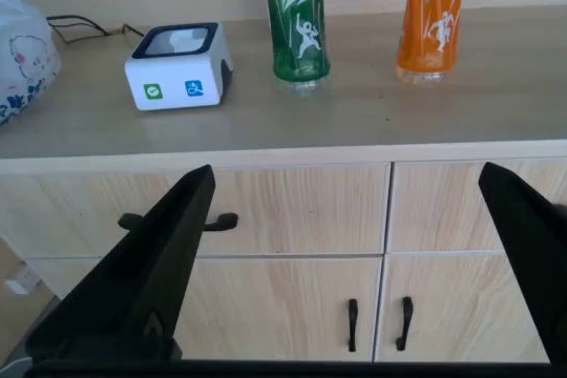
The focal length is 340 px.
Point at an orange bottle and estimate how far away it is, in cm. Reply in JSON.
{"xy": [428, 38], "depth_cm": 36.4}
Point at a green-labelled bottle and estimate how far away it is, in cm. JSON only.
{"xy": [299, 39], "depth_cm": 35.5}
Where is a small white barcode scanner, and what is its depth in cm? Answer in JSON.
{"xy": [179, 68], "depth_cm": 35.6}
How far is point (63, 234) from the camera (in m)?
0.39
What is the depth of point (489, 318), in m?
0.50
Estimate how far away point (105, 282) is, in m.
0.07
